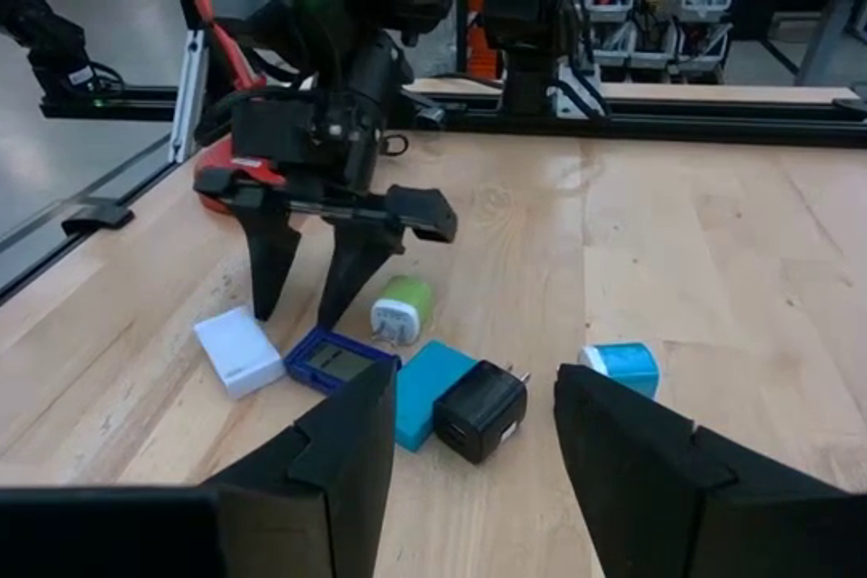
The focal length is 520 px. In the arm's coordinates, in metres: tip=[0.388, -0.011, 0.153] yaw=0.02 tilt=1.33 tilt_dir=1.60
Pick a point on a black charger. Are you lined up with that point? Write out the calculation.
Black charger: at (482, 407)
Where the gripper would land if it went straight down: below the picture
Offset right in the picture ≈ 0.014 m
Offset up in the picture ≈ 0.098 m
Picture right, in the arm's axes = (cos(yaw), sin(yaw)) = (cos(0.02), sin(0.02)) = (1.000, 0.020)
Picture up, in the arm's axes = (-sin(yaw), cos(yaw)) = (-0.020, 1.000)
Move = offset right × picture right + offset up × picture up = 0.014 × (1.000, 0.020) + 0.098 × (-0.020, 1.000) = (0.012, 0.098) m
Target = tip + move = (0.388, -0.011) + (0.012, 0.098) = (0.400, 0.087) m
Distance to move = √(0.012² + 0.098²) = 0.099 m
Lined up (within 0.02 m)? 0.099 ≥ 0.02, so no
